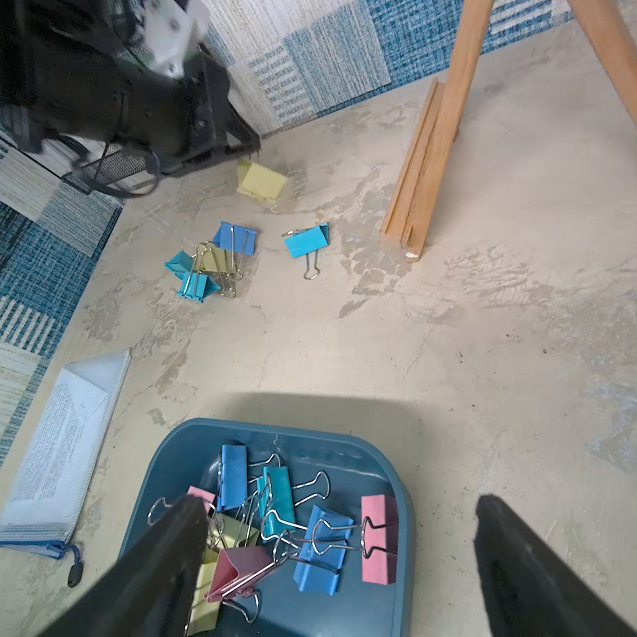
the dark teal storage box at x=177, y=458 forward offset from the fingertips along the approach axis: 7.4 inches
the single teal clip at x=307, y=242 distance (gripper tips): 14.7 inches
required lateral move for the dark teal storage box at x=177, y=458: left
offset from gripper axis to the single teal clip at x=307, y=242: left by 1.7 inches, then down by 1.3 inches
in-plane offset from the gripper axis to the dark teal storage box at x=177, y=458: left by 6.2 inches, then down by 7.1 inches
